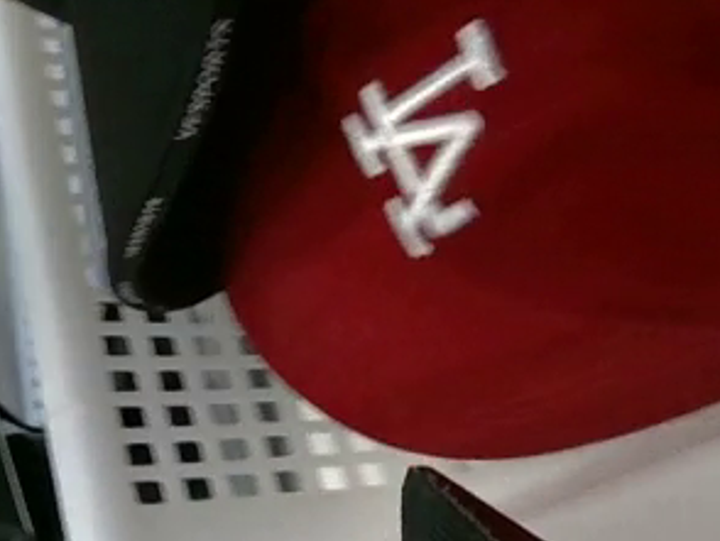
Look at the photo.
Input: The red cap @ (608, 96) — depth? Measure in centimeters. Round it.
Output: About 16 cm from the camera.
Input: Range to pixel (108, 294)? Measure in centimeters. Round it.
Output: It's 25 cm away.
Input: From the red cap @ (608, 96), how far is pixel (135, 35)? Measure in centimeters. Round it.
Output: I'd say 8 cm.
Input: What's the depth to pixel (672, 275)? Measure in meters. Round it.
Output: Close to 0.16 m.
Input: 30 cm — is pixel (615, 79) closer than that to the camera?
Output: yes
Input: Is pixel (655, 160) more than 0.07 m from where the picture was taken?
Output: yes
